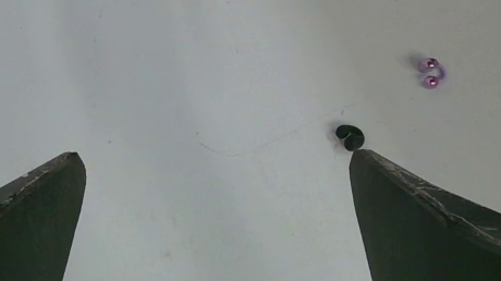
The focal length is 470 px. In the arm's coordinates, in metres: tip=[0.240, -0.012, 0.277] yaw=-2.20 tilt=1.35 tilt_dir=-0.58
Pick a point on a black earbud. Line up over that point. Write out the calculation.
Black earbud: pixel (349, 135)
Where the gripper would land: (280, 274)
Gap right in the picture ~ 0.069 m
Gap up in the picture ~ 0.117 m
Picture right, in the arm's axes = (cos(yaw), sin(yaw)) = (cos(-2.20), sin(-2.20)) = (-0.589, -0.808)
Picture up, in the arm's axes = (-sin(yaw), cos(yaw)) = (0.808, -0.589)
Move = gap right * picture right + gap up * picture up = 0.069 * (-0.589, -0.808) + 0.117 * (0.808, -0.589) = (0.054, -0.125) m
Target = tip + move = (0.240, -0.012) + (0.054, -0.125) = (0.294, -0.137) m
Length of the move = sqrt(0.054**2 + (-0.125)**2) = 0.136 m
Lined up to begin with (within 0.02 m)? 0.136 >= 0.02, so no
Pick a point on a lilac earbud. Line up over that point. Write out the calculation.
Lilac earbud: pixel (430, 72)
Where the gripper would land: (280, 274)
Gap right in the picture ~ 0.154 m
Gap up in the picture ~ 0.180 m
Picture right, in the arm's axes = (cos(yaw), sin(yaw)) = (cos(-2.20), sin(-2.20)) = (-0.589, -0.808)
Picture up, in the arm's axes = (-sin(yaw), cos(yaw)) = (0.808, -0.589)
Move = gap right * picture right + gap up * picture up = 0.154 * (-0.589, -0.808) + 0.180 * (0.808, -0.589) = (0.055, -0.230) m
Target = tip + move = (0.240, -0.012) + (0.055, -0.230) = (0.295, -0.242) m
Length of the move = sqrt(0.055**2 + (-0.230)**2) = 0.236 m
Lined up to begin with (within 0.02 m)? 0.236 >= 0.02, so no
